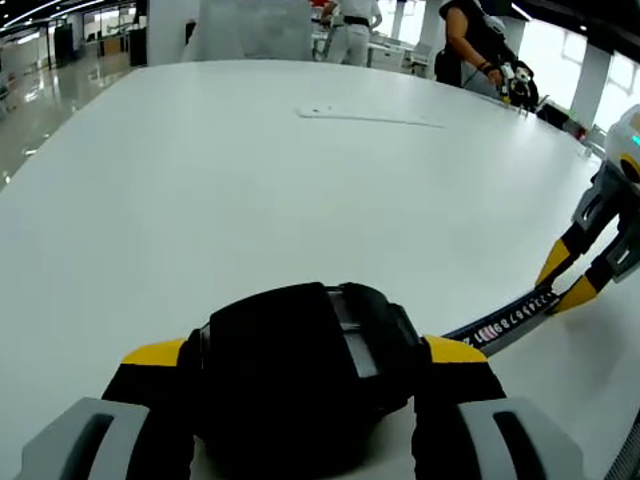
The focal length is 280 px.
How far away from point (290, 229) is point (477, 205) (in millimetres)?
233

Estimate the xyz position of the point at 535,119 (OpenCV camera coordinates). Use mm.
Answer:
(1228, -642, 1143)

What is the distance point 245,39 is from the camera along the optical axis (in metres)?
0.828

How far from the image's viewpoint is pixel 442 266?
8.78 inches

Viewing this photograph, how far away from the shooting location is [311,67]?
0.832m

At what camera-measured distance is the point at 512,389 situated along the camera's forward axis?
0.142 metres

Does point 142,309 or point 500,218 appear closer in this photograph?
point 142,309

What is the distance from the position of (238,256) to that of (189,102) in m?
0.401

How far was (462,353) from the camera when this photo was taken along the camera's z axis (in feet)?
0.280

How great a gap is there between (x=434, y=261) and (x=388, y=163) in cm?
16.7

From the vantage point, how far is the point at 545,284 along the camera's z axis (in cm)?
19.7

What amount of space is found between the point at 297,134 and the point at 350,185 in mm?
136

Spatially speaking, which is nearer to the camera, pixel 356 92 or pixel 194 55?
pixel 356 92

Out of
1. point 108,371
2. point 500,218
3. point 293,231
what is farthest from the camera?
point 500,218

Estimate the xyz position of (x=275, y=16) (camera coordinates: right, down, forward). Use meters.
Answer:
(-0.166, -0.841, 0.817)

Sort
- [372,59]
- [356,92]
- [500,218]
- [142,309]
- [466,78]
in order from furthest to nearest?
[372,59] → [466,78] → [356,92] → [500,218] → [142,309]

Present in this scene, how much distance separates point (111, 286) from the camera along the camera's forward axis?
157 mm

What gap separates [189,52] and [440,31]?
564.4cm

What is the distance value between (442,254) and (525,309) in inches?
3.58

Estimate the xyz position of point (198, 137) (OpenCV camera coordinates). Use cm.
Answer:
(-16.3, -13.5, 33.4)

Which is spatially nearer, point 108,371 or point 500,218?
point 108,371

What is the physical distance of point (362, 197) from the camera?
0.919ft

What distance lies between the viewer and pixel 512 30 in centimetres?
350.4
